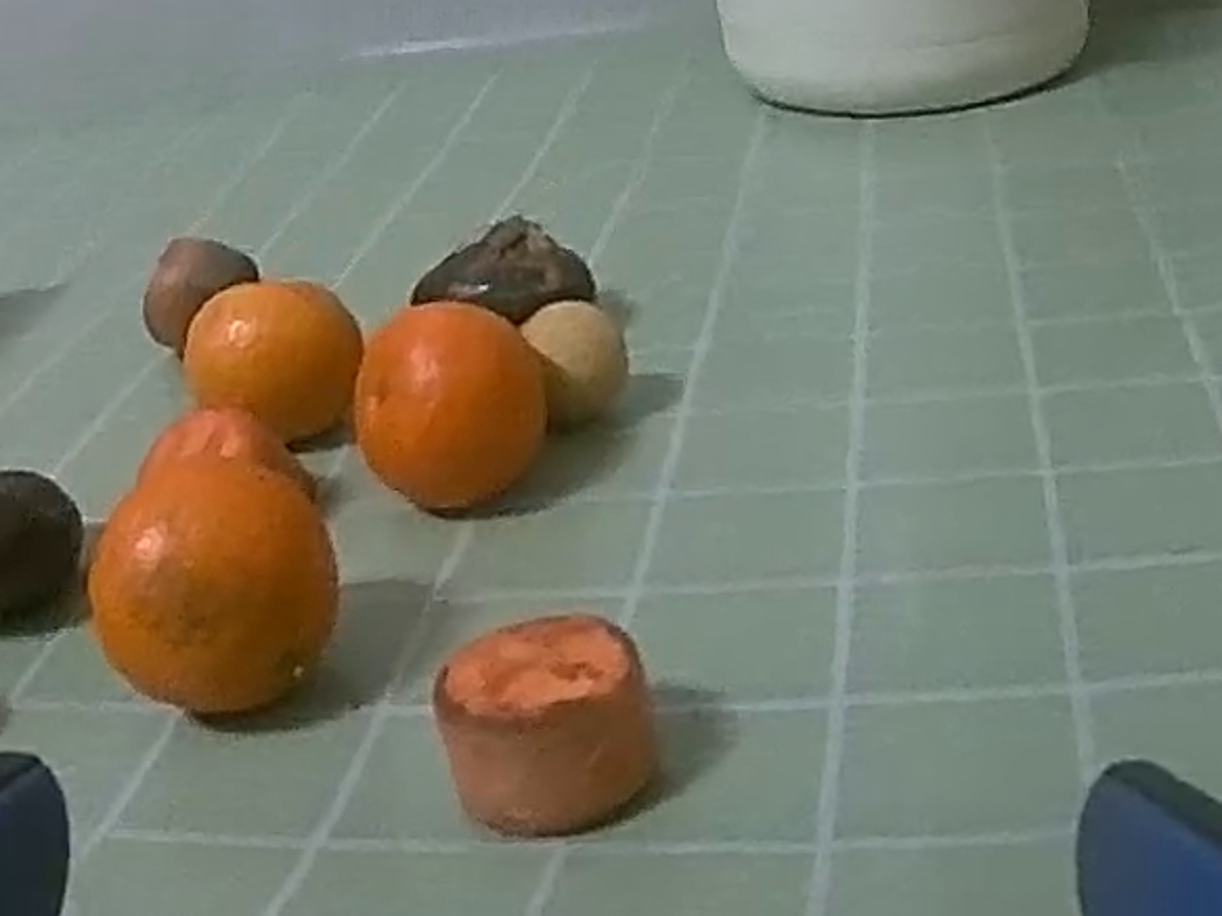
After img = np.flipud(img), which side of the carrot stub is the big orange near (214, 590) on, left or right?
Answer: Left
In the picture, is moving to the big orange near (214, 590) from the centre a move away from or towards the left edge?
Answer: Towards
